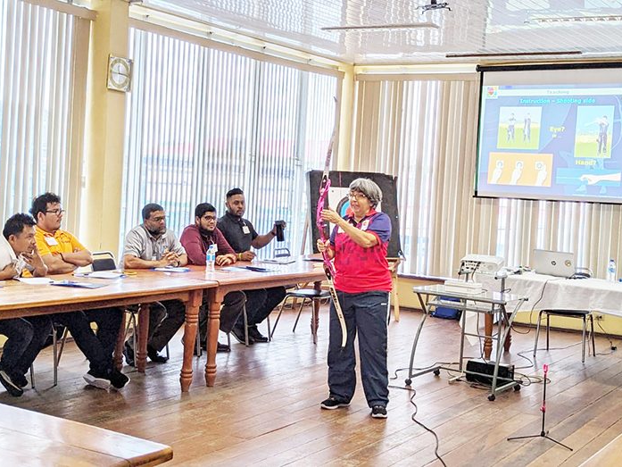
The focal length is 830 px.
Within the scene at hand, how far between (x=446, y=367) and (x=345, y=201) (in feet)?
7.58

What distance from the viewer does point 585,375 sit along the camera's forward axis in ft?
21.5

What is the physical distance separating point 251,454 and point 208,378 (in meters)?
1.43

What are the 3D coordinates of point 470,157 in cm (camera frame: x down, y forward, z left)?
(-87, 943, -182)

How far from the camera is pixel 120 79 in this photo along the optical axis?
7.14 meters

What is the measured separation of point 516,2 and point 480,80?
295cm

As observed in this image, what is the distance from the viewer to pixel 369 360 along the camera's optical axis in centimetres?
505

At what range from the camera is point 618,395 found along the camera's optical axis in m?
5.91

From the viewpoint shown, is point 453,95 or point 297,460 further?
point 453,95

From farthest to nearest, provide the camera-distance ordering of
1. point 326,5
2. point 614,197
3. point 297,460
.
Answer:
point 614,197
point 326,5
point 297,460

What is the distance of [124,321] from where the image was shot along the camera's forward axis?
5.64 metres

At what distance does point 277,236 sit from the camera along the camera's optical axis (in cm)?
739

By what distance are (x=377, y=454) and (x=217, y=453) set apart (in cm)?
83

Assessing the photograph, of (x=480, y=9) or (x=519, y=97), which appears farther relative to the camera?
(x=519, y=97)

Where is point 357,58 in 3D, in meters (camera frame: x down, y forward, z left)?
(-2.05, 9.67, -0.54)

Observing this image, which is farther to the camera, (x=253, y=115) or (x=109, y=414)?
(x=253, y=115)

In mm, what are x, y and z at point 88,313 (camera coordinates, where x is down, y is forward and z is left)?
(537, 5540, 1486)

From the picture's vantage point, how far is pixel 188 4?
728 cm

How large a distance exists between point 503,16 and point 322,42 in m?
2.34

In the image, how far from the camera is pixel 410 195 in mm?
9806

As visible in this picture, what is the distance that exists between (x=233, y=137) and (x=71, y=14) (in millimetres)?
2278

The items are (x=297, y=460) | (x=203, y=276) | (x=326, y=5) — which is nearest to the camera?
(x=297, y=460)

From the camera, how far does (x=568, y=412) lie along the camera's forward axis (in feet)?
17.7
